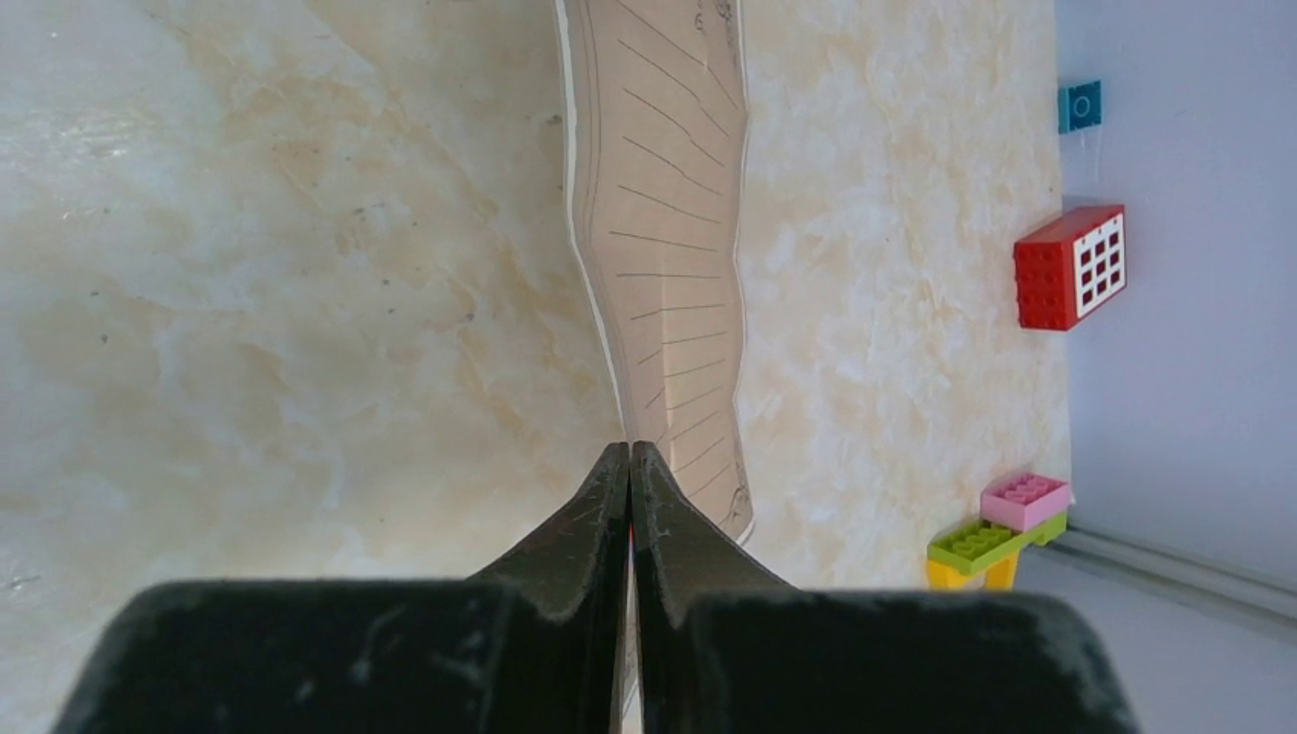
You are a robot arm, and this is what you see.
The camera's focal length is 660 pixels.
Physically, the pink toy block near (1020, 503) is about 6.8 centimeters in length.
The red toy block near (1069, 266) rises 3.3 centimeters from the table.
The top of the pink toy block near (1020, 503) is 3.2 centimeters above the table.
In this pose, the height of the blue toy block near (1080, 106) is 1.5 centimeters.
